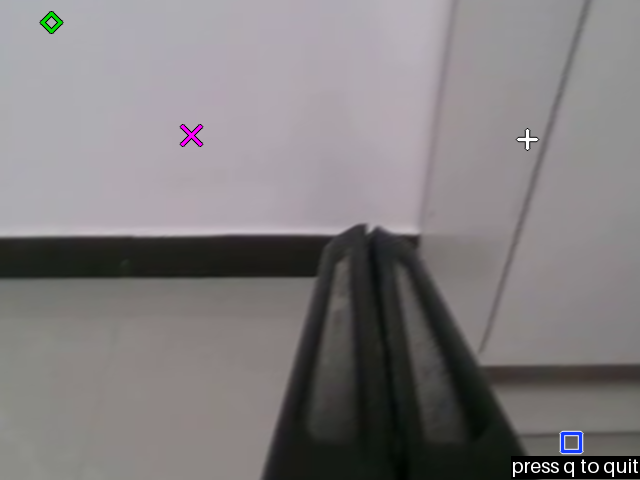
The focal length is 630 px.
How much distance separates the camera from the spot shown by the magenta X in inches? Approximately 30.0 inches.
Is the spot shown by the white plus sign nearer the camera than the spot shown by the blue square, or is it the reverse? Pretty sure it's the spot shown by the white plus sign.
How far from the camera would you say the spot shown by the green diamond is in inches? I'd estimate 26.4 inches.
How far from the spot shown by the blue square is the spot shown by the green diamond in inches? roughly 29.9 inches
